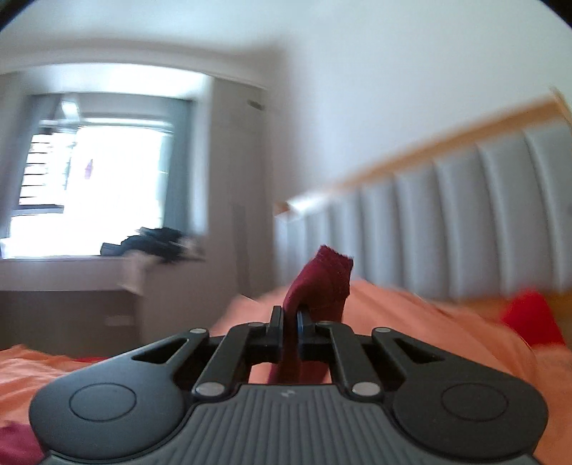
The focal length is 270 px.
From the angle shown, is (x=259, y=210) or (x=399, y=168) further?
(x=259, y=210)

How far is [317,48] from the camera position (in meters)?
1.560

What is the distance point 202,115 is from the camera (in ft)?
6.376

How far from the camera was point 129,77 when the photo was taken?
5.667 feet

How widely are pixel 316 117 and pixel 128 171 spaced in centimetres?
200.8

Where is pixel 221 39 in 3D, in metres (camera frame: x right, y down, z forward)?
(-0.599, -1.901, 1.776)

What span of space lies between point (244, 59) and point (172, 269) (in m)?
2.081

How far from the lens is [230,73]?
6.799 feet

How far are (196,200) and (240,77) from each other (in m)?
1.315

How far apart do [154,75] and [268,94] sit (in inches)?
43.75

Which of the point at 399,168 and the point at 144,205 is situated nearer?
the point at 399,168

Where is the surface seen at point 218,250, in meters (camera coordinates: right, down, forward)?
(-0.491, 0.001, 1.840)

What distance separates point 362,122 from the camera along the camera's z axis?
4.272 feet

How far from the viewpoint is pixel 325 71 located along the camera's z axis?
1512 mm

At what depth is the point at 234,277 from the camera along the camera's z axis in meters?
1.869

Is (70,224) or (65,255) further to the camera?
(70,224)

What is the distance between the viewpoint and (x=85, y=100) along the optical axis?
1.756 metres

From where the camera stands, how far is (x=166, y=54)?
1732 mm

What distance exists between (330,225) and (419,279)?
478 millimetres

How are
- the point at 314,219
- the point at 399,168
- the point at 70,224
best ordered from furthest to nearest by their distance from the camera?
the point at 70,224 → the point at 314,219 → the point at 399,168

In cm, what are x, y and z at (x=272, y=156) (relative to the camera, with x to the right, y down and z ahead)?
(-12.8, -77.8, 209.3)

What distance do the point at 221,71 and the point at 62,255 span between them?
2063mm

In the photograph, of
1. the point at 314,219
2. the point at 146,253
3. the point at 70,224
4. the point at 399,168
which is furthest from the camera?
the point at 70,224
